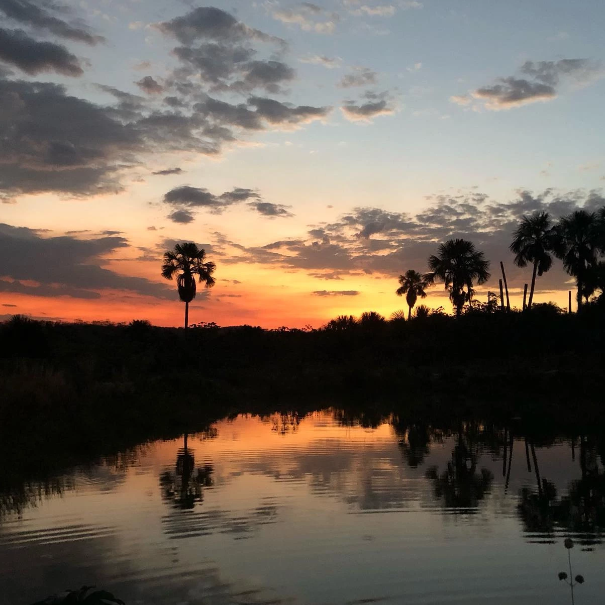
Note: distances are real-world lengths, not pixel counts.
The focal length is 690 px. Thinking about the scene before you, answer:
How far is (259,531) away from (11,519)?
12.4 ft

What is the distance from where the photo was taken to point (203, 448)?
1830cm

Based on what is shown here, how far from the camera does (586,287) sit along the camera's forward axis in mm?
52319

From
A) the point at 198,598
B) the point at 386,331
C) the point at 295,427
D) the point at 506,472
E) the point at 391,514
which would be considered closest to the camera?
the point at 198,598

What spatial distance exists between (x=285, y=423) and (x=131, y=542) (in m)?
16.3

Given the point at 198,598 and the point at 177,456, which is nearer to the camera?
the point at 198,598

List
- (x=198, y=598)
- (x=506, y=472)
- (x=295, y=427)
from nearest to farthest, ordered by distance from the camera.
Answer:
(x=198, y=598) < (x=506, y=472) < (x=295, y=427)

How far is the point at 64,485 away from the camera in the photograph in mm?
13021

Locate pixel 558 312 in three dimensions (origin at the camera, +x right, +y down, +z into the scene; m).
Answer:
(19.48, 0.79, 52.00)

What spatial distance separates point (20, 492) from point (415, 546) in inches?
292

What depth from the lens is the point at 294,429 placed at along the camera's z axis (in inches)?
900

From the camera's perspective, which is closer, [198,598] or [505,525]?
[198,598]

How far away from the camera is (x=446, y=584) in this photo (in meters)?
6.90

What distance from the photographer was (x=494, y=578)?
23.1 feet

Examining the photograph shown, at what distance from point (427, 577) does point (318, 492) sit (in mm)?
5125

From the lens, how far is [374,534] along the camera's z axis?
29.7 ft

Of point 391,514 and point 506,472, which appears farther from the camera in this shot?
point 506,472

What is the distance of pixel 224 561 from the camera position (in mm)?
7914

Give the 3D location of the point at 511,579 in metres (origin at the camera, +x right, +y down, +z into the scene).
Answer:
(2.16, 2.86, 7.00)

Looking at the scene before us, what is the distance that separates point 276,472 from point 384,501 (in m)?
3.77

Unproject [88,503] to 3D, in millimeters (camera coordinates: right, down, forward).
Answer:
(-3527, 3326, 11453)

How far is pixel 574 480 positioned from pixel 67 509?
9034 mm

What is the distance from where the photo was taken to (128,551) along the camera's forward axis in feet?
27.7
